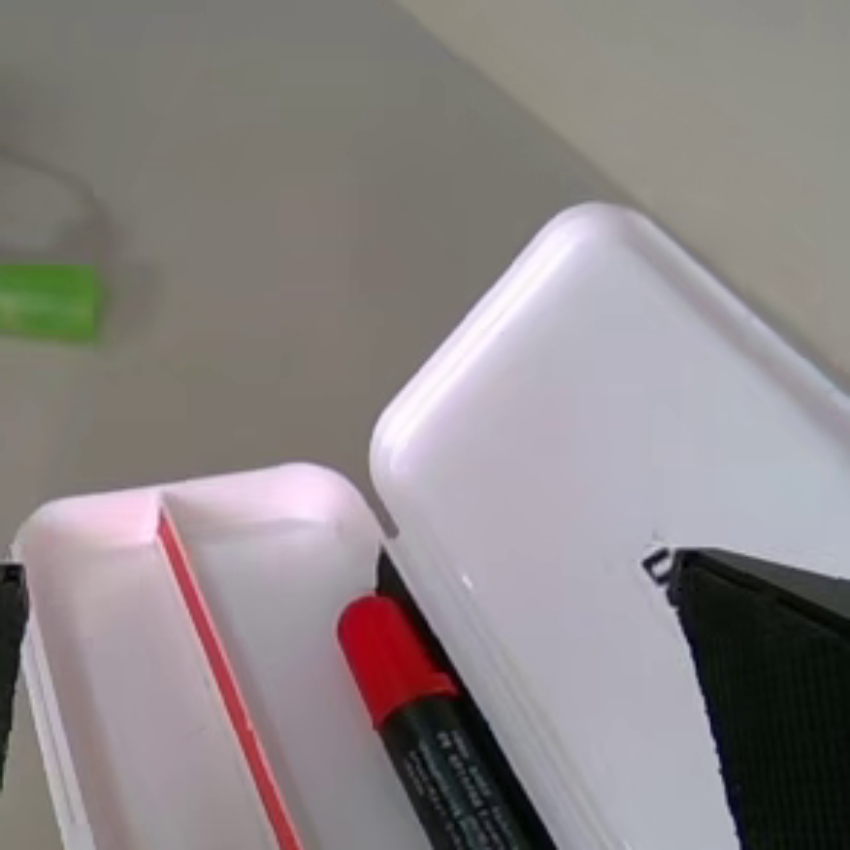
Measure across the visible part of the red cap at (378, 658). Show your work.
Actual size ~ 1.6 cm
Opposite edges: (354, 669), (421, 641)
Size in the image = sqrt((421 - 354)**2 + (669 - 641)**2) = 73 px
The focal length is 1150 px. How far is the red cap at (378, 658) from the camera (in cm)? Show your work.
Distance from the camera = focal length * actual size / size in the image = 1150 * 1.6 / 73 = 25.2 cm
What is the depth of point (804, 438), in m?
0.208
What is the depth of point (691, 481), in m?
0.227
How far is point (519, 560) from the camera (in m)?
0.258
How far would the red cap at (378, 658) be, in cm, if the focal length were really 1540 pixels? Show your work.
Distance from the camera = focal length * actual size / size in the image = 1540 * 1.6 / 73 = 33.8 cm
